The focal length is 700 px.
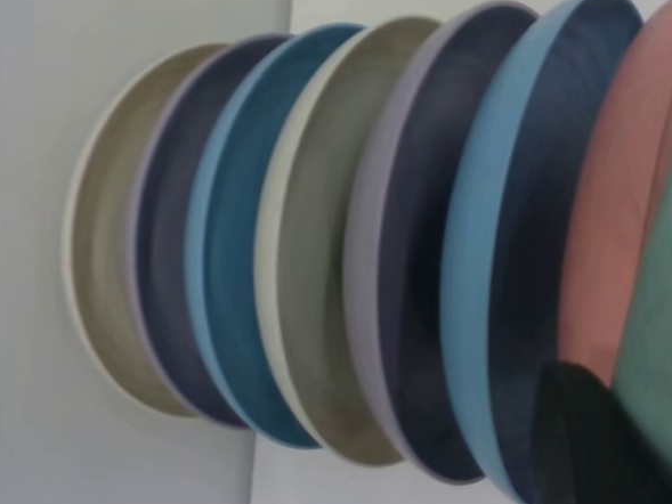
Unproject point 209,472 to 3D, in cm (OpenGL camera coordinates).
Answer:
(-9.3, -16.3, -51.7)

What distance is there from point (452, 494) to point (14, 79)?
0.341 meters

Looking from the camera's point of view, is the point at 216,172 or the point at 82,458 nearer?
the point at 216,172

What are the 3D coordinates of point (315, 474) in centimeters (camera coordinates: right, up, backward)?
(-1.4, -14.9, -46.6)

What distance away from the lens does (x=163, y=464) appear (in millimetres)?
498

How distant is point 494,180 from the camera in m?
0.202

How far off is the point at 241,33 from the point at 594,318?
1.205 feet

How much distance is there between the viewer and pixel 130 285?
292 millimetres

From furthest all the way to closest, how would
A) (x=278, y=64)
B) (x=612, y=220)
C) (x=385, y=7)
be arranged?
(x=385, y=7) > (x=278, y=64) > (x=612, y=220)

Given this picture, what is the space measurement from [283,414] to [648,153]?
0.577ft

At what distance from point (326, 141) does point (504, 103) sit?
0.079m

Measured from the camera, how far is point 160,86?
1.171 feet

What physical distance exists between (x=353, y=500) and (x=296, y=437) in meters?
0.175

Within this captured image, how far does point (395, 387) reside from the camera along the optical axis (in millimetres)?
239

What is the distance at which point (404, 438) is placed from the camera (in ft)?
0.796

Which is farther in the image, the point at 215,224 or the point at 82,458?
the point at 82,458

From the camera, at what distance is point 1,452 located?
1.344ft

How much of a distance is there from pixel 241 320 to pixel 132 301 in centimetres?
4.9

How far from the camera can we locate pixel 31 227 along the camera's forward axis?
15.83 inches

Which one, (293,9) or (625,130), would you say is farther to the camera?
(293,9)

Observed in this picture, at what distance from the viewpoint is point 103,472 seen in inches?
18.21

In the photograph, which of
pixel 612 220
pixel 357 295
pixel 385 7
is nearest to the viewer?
pixel 612 220

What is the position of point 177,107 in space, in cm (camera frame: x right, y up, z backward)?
(-7.0, 6.3, -30.8)
